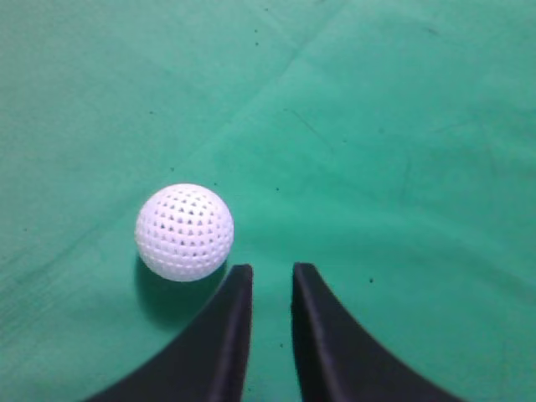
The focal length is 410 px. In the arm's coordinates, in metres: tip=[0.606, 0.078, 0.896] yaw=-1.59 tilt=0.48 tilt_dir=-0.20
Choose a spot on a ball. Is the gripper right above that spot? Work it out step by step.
Ball: at (185, 225)
Going straight down, the gripper lands at: (258, 269)
Offset right in the image ≈ -0.030 m
Offset up in the image ≈ 0.020 m
Image right, in the arm's axes = (cos(yaw), sin(yaw)) = (cos(-1.59), sin(-1.59)) = (-0.019, -1.000)
Image up, in the arm's axes = (-sin(yaw), cos(yaw)) = (1.000, -0.019)
Move = offset right × image right + offset up × image up = -0.030 × (-0.019, -1.000) + 0.020 × (1.000, -0.019) = (0.021, 0.030) m
Target = tip + move = (0.606, 0.078) + (0.021, 0.030) = (0.627, 0.108) m
Distance to move = √(0.021² + 0.030²) = 0.037 m
Lined up (within 0.02 m)? 0.037 ≥ 0.02, so no
